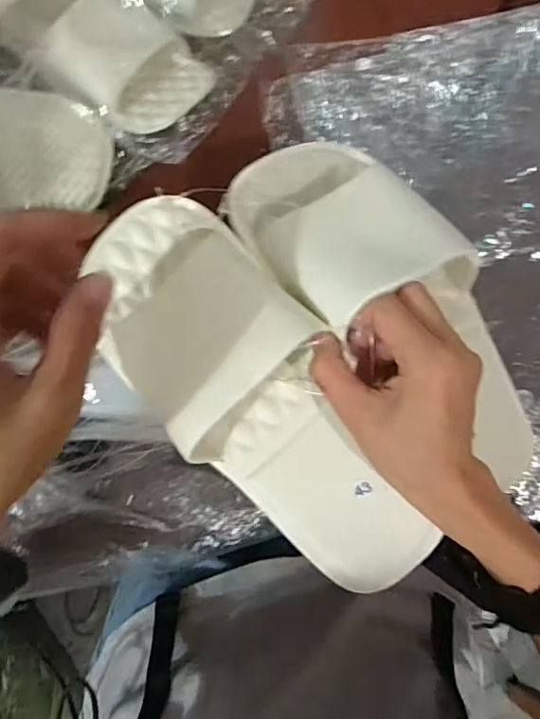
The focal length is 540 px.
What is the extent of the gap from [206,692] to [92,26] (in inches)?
21.75

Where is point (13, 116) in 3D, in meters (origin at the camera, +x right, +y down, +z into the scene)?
(-0.187, -0.177, 0.394)

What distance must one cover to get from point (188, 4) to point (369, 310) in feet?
1.18

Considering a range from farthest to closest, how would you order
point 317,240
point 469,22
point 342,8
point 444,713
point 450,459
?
point 342,8 → point 469,22 → point 444,713 → point 317,240 → point 450,459

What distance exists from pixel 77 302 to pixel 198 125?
295mm

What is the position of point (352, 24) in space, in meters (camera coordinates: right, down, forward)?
(0.079, -0.322, 0.518)

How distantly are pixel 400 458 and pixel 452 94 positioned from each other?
33.4cm

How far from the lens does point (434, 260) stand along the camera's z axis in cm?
30.5

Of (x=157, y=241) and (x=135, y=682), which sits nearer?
(x=157, y=241)

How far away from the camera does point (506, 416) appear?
0.36 m

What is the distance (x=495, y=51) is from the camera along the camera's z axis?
18.20 inches

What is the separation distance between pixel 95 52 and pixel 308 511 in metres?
0.40

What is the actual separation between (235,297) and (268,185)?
98mm

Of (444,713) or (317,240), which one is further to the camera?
(444,713)

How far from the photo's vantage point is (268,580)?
1.848ft

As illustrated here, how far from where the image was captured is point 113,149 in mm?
448

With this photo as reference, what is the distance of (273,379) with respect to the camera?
13.44 inches

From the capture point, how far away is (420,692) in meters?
0.44

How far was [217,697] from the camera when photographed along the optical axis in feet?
1.44

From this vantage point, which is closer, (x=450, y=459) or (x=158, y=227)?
(x=450, y=459)

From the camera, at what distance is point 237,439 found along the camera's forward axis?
343 mm

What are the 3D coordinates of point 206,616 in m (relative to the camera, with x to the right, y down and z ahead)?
(-0.061, 0.247, 0.519)

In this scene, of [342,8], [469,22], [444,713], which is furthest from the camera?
[342,8]
